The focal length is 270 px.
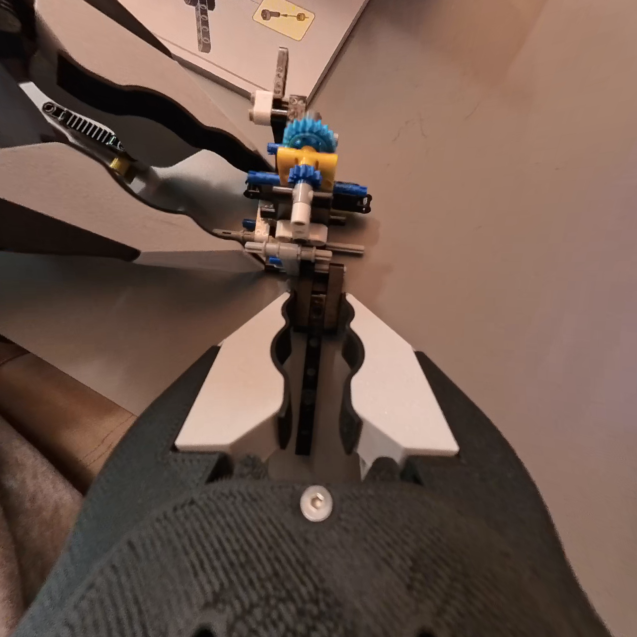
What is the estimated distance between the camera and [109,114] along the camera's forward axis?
116mm

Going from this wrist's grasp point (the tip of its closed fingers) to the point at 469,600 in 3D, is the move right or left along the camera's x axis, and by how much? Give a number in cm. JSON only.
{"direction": "right", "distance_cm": 2.2}

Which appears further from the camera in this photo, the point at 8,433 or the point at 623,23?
the point at 623,23

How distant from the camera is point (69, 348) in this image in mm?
151

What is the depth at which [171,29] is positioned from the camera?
0.169 meters

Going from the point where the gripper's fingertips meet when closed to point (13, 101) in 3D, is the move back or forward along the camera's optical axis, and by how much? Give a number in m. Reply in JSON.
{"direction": "back", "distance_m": 0.067}

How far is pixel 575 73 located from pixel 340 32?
155 mm

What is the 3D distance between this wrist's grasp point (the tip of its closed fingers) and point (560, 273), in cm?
14.7

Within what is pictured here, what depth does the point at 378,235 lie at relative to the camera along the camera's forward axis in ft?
0.531

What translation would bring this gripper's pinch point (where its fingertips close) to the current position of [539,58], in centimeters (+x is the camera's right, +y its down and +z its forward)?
(14.5, -15.6, 2.3)

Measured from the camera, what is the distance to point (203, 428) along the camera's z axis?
67 mm

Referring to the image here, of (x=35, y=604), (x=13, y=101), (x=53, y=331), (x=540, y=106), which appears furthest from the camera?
(x=540, y=106)

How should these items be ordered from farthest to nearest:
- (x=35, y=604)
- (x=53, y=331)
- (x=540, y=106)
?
1. (x=540, y=106)
2. (x=53, y=331)
3. (x=35, y=604)

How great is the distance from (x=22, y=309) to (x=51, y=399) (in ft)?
0.210

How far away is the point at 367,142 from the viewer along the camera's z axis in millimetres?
168

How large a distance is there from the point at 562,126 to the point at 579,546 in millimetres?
248

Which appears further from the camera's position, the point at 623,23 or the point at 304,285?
the point at 623,23

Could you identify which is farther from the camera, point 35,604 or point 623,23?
point 623,23

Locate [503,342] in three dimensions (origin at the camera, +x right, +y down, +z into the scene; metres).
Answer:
(0.108, 0.014, 0.156)

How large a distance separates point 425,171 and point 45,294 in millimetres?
237

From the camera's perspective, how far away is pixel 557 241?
163 mm

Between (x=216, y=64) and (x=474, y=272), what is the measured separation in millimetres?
205

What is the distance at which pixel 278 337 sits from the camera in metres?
0.099

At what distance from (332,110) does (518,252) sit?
0.145m

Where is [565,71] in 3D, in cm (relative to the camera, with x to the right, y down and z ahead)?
(16.1, -16.1, 17.5)

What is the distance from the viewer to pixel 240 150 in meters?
0.132

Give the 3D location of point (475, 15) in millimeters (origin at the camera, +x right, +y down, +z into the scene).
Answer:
(104, -201, 178)
